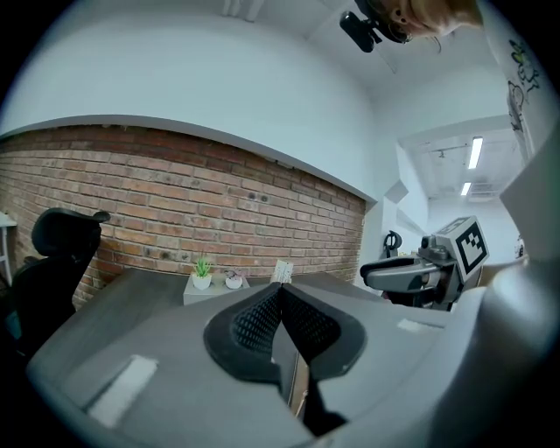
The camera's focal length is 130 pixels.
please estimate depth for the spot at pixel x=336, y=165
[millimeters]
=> About 786 mm.
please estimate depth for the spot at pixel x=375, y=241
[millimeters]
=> About 1067 mm.
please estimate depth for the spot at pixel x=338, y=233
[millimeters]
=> About 1006 mm.
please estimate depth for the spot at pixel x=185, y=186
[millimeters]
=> About 530 mm.
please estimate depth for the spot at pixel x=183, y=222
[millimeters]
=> About 532 mm.
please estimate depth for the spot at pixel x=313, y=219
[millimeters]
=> About 881 mm.
